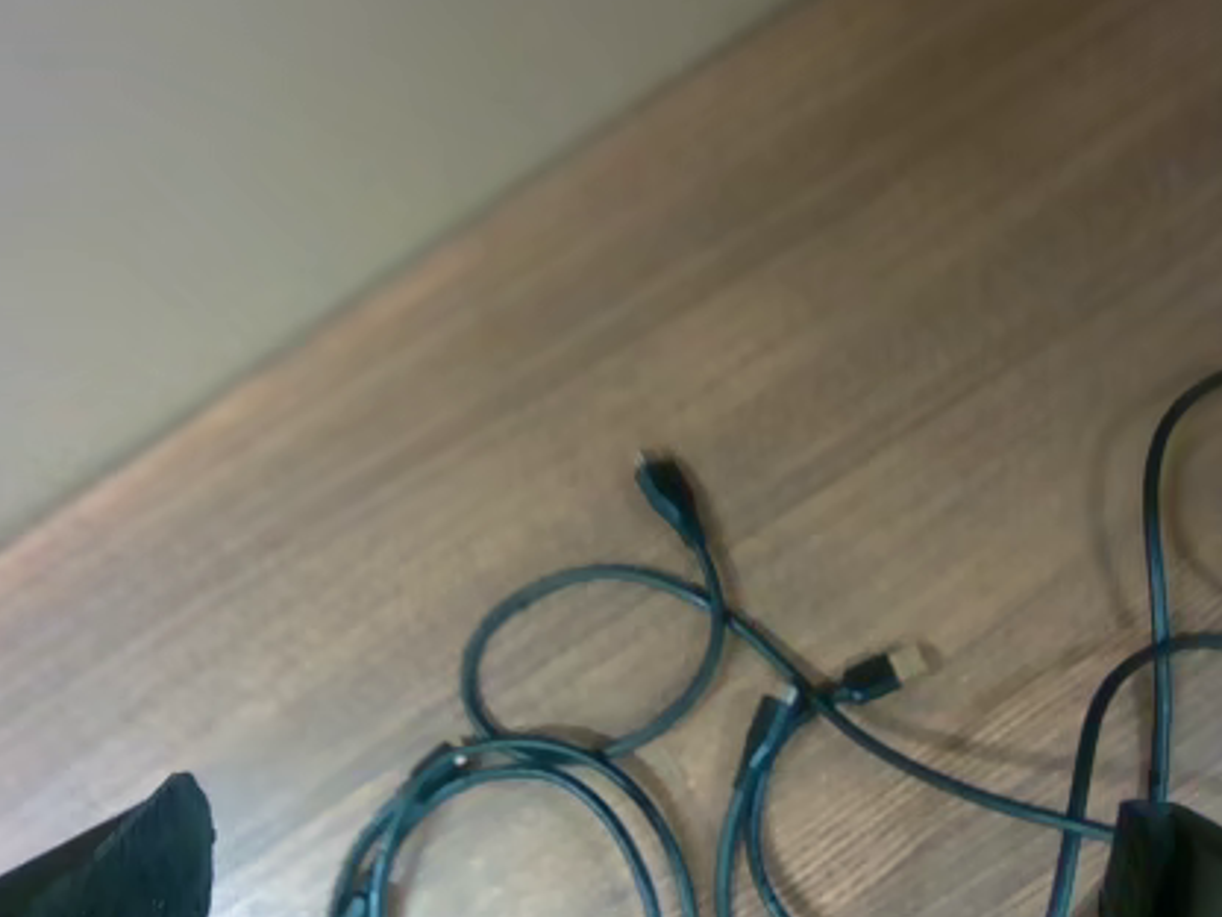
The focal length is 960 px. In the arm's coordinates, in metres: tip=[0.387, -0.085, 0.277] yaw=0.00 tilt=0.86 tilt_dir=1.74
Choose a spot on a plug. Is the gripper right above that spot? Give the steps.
Plug: at (894, 665)
Spot straight below the gripper: (822, 901)
Offset right in the picture ≈ 0.033 m
Offset up in the picture ≈ 0.086 m
Picture right, in the arm's axes = (cos(yaw), sin(yaw)) = (cos(0.00), sin(0.00)) = (1.000, 0.000)
Picture up, in the arm's axes = (-sin(yaw), cos(yaw)) = (0.000, 1.000)
Move = offset right · picture right + offset up · picture up = 0.033 · (1.000, 0.000) + 0.086 · (0.000, 1.000) = (0.033, 0.086) m
Target = tip + move = (0.387, -0.085) + (0.033, 0.086) = (0.420, 0.001) m
Length of the move = √(0.033² + 0.086²) = 0.092 m
Lined up (within 0.02 m)? 0.092 ≥ 0.02, so no
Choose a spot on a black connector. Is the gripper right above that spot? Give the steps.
Black connector: at (665, 486)
Spot straight below the gripper: (822, 901)
Offset right in the picture ≈ -0.060 m
Offset up in the picture ≈ 0.170 m
Picture right, in the arm's axes = (cos(yaw), sin(yaw)) = (cos(0.00), sin(0.00)) = (1.000, 0.000)
Picture up, in the arm's axes = (-sin(yaw), cos(yaw)) = (0.000, 1.000)
Move = offset right · picture right + offset up · picture up = -0.060 · (1.000, 0.000) + 0.170 · (0.000, 1.000) = (-0.060, 0.170) m
Target = tip + move = (0.387, -0.085) + (-0.060, 0.170) = (0.327, 0.085) m
Length of the move = √((-0.060)² + 0.170²) = 0.180 m
Lined up (within 0.02 m)? 0.180 ≥ 0.02, so no
